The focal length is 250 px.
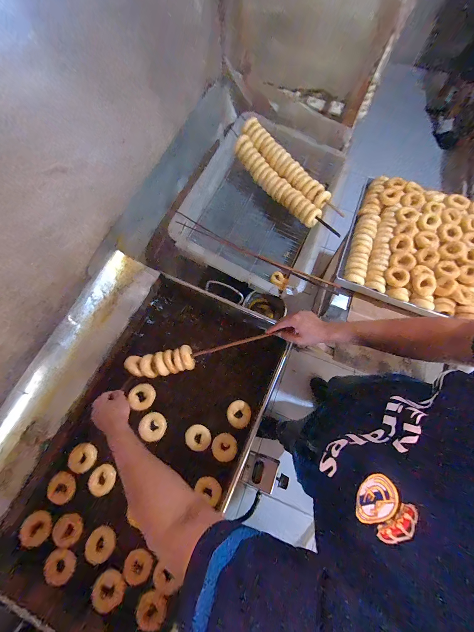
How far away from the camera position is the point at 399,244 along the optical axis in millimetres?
907

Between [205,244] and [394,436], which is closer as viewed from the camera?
[394,436]

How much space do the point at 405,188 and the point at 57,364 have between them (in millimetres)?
1345

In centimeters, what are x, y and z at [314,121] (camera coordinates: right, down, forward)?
(35.4, -89.2, 116.2)

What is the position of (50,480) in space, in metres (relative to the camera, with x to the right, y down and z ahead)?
(-0.515, 0.454, 0.701)

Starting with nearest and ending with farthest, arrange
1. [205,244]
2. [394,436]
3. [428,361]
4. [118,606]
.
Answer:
[394,436] → [428,361] → [118,606] → [205,244]

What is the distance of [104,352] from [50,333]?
0.149 metres

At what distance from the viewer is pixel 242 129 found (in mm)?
1016

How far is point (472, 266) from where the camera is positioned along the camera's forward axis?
86.4 centimetres

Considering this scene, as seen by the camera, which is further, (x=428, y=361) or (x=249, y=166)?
(x=249, y=166)

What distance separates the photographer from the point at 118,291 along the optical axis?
78.7 centimetres

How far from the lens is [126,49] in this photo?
67.4 centimetres

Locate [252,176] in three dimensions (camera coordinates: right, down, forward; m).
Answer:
(0.059, -0.544, 0.991)

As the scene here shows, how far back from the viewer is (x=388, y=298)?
0.868 metres

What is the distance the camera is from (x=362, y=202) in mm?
1024

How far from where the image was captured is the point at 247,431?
2.421 ft

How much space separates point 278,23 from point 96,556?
1788mm

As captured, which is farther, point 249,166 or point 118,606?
point 249,166

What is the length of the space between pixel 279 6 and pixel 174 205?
777 millimetres

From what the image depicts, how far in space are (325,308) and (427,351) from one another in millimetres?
465

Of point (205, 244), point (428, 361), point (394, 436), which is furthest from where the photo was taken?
point (205, 244)

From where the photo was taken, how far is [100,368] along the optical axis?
771 millimetres

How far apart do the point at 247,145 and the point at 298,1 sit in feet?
1.502
